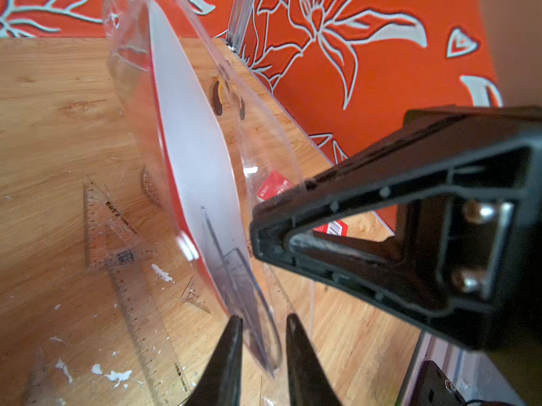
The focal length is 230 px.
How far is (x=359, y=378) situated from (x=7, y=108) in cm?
54.6

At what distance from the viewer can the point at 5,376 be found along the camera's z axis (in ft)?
0.58

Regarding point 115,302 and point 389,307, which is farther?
point 115,302

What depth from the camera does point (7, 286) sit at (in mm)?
201

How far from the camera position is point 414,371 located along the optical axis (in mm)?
334

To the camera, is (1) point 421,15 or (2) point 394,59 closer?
(1) point 421,15

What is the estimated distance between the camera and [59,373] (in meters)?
0.19

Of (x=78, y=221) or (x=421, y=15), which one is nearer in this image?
(x=78, y=221)

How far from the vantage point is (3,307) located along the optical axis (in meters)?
0.19

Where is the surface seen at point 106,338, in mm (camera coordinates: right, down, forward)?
(-156, 120, 214)

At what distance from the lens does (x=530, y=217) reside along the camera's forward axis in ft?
0.21

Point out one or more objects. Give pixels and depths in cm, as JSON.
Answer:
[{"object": "set square", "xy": [102, 225], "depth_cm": 25.6}, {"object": "straight ruler", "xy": [141, 326], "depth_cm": 22.9}, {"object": "desk", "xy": [22, 122], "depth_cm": 27.1}]

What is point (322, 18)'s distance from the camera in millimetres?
463

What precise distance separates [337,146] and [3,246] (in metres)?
0.56

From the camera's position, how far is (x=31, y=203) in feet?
0.78

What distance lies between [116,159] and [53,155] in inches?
2.58

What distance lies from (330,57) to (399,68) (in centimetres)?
14.0

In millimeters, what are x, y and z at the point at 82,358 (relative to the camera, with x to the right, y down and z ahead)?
(-169, 130, 201)
